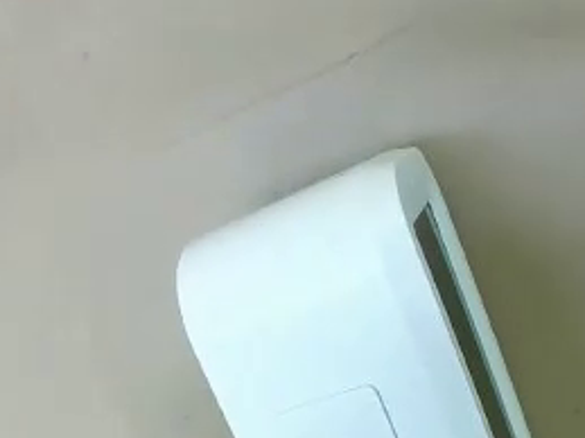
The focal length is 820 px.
<question>Tell me if the spot at 536,62 is nearer to the camera than 100 mm.
A. No
B. Yes</question>
<answer>A</answer>
<question>Tell me if the spot at 421,328 is nearer to the camera than 60 mm.
A. Yes
B. No</question>
<answer>B</answer>
<question>Tell me if the spot at 32,46 is nearer to the camera than 100 mm.
A. No
B. Yes</question>
<answer>A</answer>
<question>Tell me if the spot at 175,53 is nearer to the camera than 450 mm.
A. No
B. Yes</question>
<answer>B</answer>
<question>Tell me if the spot at 543,353 is nearer to the camera than 400 mm.
A. Yes
B. No</question>
<answer>A</answer>
<question>Tell me if the spot at 224,62 is nearer to the camera than 140 mm.
A. Yes
B. No</question>
<answer>B</answer>
